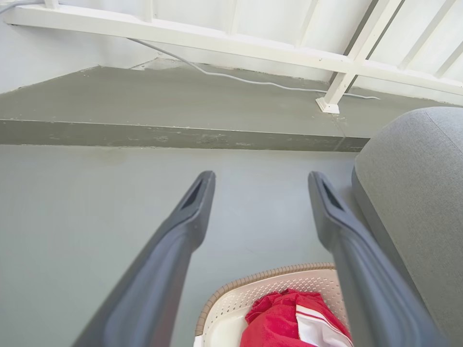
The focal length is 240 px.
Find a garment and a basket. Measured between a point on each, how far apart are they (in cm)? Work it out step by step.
Garment: at (290, 318), depth ≈ 37.5 cm
Basket: at (305, 277), depth ≈ 39.6 cm
Difference in the image plane ≈ 6.4 cm
Depth difference = 39.6 − 37.5 = 2.1 cm
Total distance = √(difference in the image plane² + depth difference²) = √(6.4² + 2.1²) = 6.7 cm
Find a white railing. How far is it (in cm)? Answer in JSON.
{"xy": [54, 16], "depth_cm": 44.0}
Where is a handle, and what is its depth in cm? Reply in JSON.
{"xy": [391, 323], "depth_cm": 5.1}
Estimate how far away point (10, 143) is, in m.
0.49
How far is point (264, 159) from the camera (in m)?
0.67
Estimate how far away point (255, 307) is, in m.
0.41
